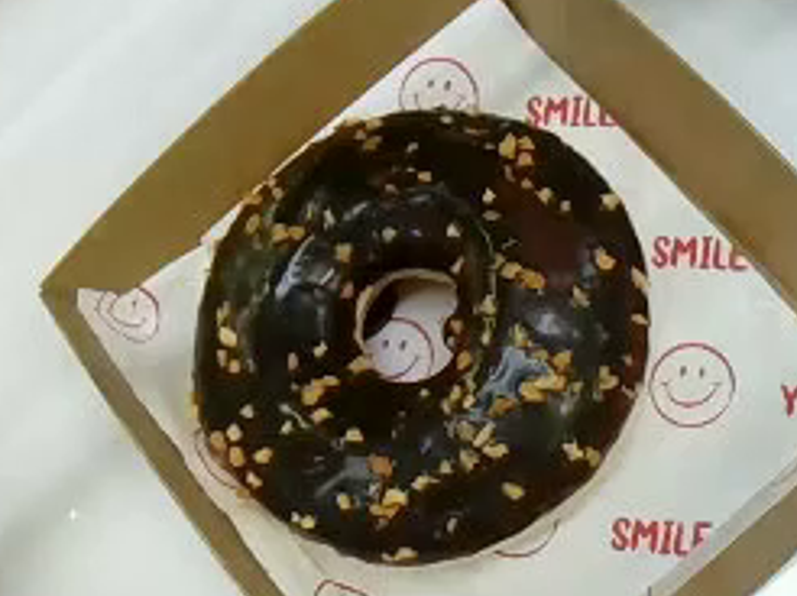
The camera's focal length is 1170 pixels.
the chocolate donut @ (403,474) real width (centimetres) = 8.8
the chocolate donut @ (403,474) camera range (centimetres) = 21.1
